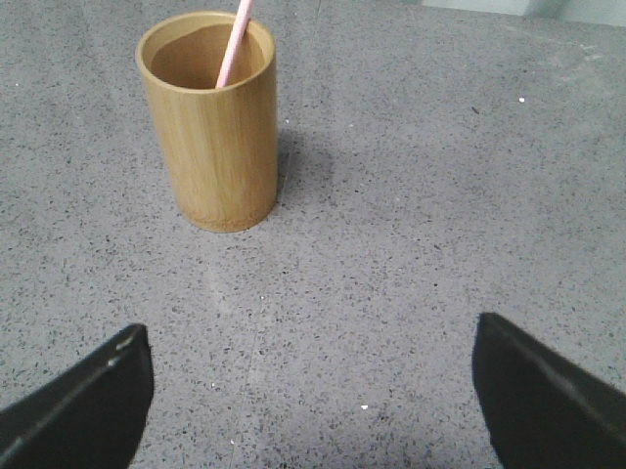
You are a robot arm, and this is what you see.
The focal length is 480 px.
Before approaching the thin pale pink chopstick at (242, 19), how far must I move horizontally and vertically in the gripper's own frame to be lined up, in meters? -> Left 0.046 m / up 0.084 m.
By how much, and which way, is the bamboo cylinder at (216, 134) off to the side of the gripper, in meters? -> Left 0.058 m.
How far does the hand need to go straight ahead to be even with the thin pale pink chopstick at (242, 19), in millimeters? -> 224 mm.
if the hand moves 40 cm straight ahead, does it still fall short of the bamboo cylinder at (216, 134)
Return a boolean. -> False
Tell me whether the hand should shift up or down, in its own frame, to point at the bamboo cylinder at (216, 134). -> Up.
